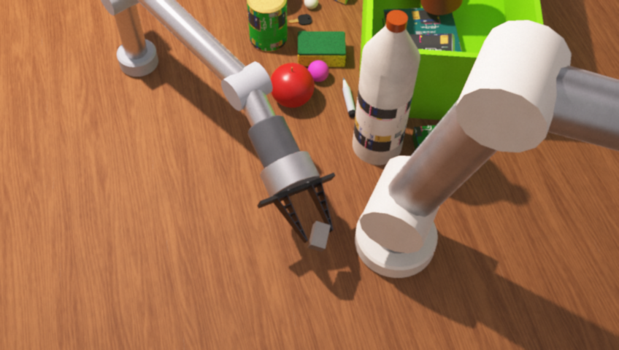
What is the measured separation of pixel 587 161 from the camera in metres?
1.285

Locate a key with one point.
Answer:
(302, 20)

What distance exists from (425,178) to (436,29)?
558mm

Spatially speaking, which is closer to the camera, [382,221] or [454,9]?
[382,221]

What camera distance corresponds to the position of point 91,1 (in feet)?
4.879

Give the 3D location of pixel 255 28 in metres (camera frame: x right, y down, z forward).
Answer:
(-0.103, -0.277, 1.372)

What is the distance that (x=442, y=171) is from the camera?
918mm

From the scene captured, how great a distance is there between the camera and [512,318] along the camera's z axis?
112.0 cm

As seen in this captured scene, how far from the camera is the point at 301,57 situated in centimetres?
137.5

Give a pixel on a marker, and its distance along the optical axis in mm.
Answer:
[349,99], 1336 mm

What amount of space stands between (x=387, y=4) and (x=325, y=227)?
0.599 m

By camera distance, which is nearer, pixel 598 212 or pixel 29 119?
pixel 598 212

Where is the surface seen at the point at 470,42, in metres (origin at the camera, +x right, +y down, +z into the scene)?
(0.318, -0.262, 1.435)

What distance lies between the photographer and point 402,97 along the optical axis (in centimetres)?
112.7

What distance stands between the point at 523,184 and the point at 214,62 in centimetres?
56.5

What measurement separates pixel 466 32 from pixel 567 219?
44.5cm

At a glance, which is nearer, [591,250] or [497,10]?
[591,250]

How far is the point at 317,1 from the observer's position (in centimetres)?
147.2

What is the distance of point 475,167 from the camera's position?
902mm
